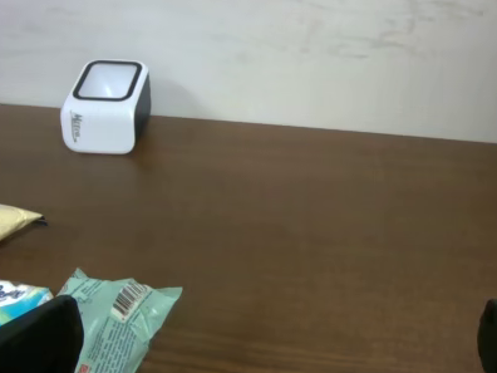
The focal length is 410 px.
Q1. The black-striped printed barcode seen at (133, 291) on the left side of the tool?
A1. yep

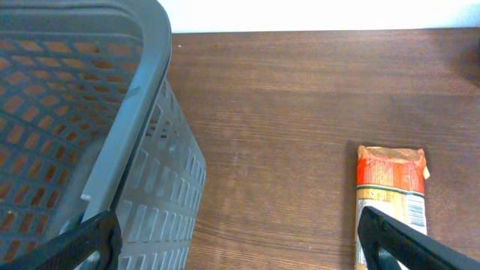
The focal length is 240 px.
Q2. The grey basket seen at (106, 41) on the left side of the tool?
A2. yep

